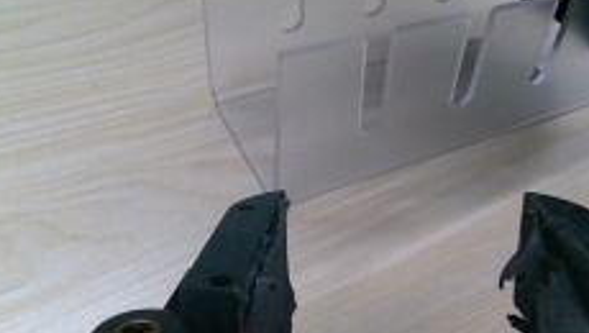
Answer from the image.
The spot at (556, 254) appears at a camera distance of 9 cm.
Going straight from the spot at (556, 254) to the spot at (585, 134) covers 18 cm.
The camera is separated from the spot at (359, 167) by 21 cm.
The depth at the spot at (78, 203) is 21 cm.
Going straight from the spot at (78, 203) to the spot at (416, 88) covers 13 cm.
Relative to the camera, the spot at (8, 26) sits at a depth of 28 cm.
